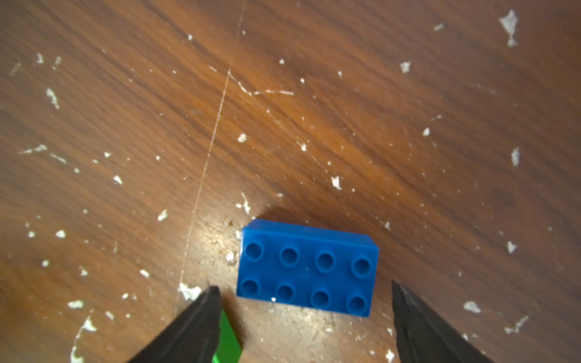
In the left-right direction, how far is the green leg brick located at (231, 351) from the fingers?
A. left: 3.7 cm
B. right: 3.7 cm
A

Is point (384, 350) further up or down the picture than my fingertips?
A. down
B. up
A

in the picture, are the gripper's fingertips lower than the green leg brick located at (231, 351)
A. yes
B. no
B

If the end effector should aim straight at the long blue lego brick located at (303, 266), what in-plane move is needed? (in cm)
right: 0.1 cm, up: 1.4 cm

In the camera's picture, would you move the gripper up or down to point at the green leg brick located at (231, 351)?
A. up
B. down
B

